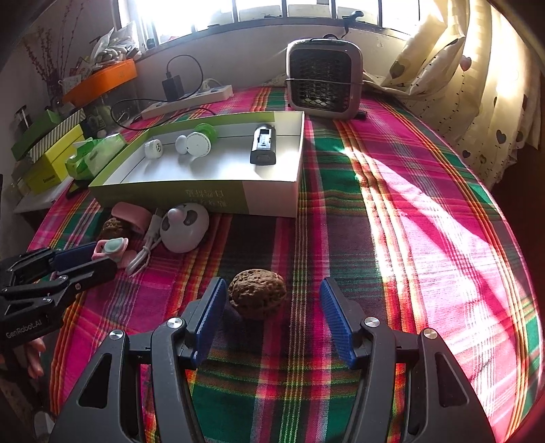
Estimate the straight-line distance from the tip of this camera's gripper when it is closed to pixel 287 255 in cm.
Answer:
2.5

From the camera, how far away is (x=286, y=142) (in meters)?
0.239

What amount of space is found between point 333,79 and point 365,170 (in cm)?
15.7

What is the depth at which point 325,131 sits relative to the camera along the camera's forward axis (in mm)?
260

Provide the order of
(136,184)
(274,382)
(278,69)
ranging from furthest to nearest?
(278,69) > (136,184) > (274,382)

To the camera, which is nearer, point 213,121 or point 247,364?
point 247,364

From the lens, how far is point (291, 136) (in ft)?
0.818

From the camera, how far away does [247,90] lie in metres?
0.474

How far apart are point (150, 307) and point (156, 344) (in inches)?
3.05

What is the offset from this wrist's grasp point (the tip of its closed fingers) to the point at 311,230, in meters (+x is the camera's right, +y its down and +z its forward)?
(0.029, -0.035, 0.025)

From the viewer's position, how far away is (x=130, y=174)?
0.240 m

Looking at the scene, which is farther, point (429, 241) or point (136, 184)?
point (136, 184)

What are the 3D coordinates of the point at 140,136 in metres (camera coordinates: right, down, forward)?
(-0.197, -0.139, 0.250)

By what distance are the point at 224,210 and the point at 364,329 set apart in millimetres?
136

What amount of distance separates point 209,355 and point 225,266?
0.062 metres

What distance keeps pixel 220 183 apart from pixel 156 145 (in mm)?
179

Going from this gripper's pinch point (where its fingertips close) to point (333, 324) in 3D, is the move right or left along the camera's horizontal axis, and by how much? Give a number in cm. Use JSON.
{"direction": "right", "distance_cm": 2.8}

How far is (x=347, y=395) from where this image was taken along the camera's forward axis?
80 millimetres

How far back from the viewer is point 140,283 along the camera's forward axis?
0.136 metres

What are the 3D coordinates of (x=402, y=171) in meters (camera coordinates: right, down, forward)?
(0.147, -0.063, 0.194)

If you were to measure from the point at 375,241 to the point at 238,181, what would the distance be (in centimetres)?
10.9

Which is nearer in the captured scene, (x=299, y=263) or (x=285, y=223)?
(x=299, y=263)

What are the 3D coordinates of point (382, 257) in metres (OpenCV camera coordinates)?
(0.079, 0.020, 0.134)

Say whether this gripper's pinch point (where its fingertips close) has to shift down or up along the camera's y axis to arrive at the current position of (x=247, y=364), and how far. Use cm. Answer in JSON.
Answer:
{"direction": "down", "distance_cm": 3.9}

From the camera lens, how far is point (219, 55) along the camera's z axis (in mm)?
449

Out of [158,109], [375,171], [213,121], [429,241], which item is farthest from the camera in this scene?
[158,109]

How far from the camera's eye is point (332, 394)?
0.270ft
